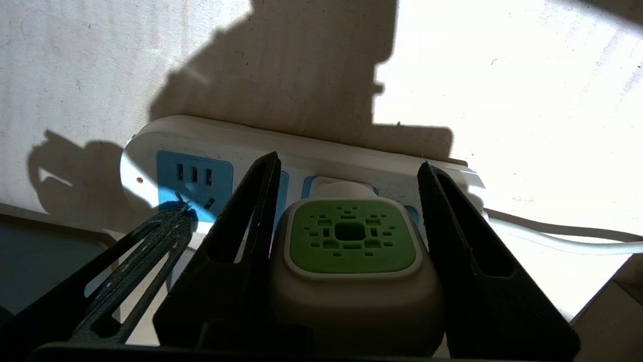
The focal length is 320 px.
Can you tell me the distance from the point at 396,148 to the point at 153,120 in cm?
12.5

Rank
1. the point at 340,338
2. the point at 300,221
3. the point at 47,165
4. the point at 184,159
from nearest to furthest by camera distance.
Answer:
1. the point at 340,338
2. the point at 300,221
3. the point at 184,159
4. the point at 47,165

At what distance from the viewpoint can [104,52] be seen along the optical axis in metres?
0.150

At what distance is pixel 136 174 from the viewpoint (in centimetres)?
14.5

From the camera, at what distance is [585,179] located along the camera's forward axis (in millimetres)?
175

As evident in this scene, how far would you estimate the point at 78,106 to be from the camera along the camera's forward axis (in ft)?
0.527

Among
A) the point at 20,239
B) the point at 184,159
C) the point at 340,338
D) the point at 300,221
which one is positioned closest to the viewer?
the point at 340,338

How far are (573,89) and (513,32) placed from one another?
0.044 m

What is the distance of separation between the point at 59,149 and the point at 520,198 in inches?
9.99

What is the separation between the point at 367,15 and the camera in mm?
143

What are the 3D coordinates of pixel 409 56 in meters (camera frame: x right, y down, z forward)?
(0.041, -0.058, 0.150)

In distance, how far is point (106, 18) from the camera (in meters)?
0.144

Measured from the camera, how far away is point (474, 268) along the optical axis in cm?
7.5

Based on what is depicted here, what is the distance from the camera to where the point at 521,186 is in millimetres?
177

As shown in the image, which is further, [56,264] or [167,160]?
[56,264]

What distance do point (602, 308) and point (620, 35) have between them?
145.0 cm

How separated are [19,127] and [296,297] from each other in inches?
7.27

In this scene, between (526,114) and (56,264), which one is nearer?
(526,114)

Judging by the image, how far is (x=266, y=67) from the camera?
0.152 m

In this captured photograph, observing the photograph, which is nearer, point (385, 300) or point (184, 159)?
point (385, 300)

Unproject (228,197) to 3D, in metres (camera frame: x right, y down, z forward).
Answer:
(-0.043, 0.007, 0.149)

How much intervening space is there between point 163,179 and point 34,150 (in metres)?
0.088

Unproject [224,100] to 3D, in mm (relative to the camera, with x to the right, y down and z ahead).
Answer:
(-48, -40, 159)
